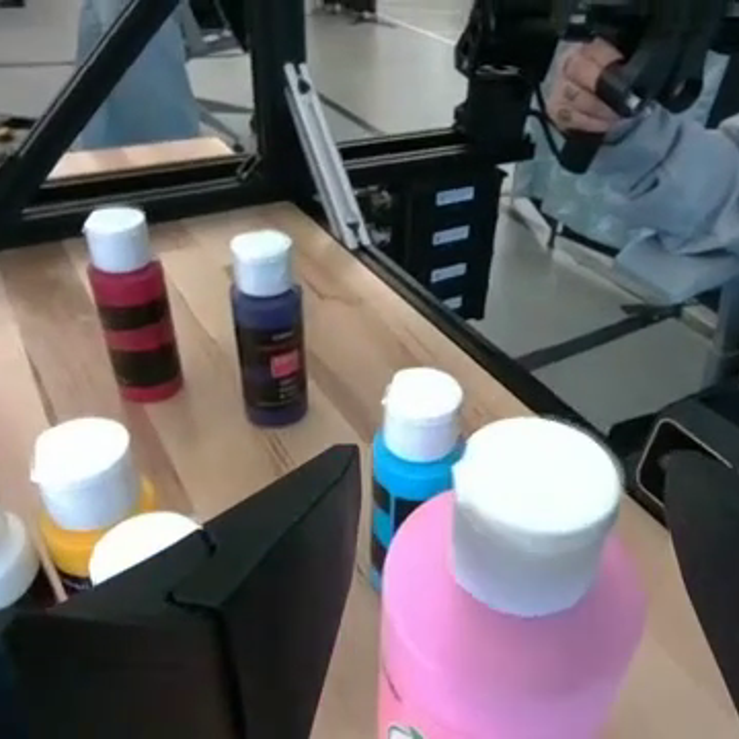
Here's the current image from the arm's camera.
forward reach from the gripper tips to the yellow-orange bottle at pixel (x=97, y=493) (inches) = 2.7
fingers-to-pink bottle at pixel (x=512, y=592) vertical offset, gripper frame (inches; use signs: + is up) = -0.6
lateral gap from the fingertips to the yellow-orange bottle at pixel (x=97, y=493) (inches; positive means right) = -4.5
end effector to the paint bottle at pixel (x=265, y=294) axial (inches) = 8.1
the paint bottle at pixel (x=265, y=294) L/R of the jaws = left
